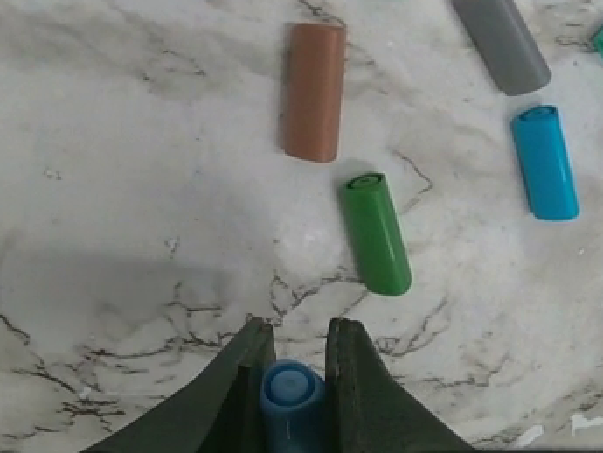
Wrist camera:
What is the depth value of point x=63, y=142?
=> approx. 152 mm
For the log: distance between point x=291, y=261 and point x=63, y=142?
=> approx. 61 mm
Along the viewing direction, how far away is point x=291, y=261?
=> approx. 177 mm
So how far away from us is point x=7, y=396 in this picture?
=> approx. 166 mm
What's the distance between point x=388, y=2 and point x=7, y=396?
=> approx. 131 mm
Depth check: is point x=388, y=2 in front of point x=577, y=252 from the camera's point of view? (Y/N)
=> Y
Depth estimate for point x=91, y=182, please.
=> approx. 156 mm
Estimate the distance between the camera and point x=175, y=254.
=> approx. 167 mm
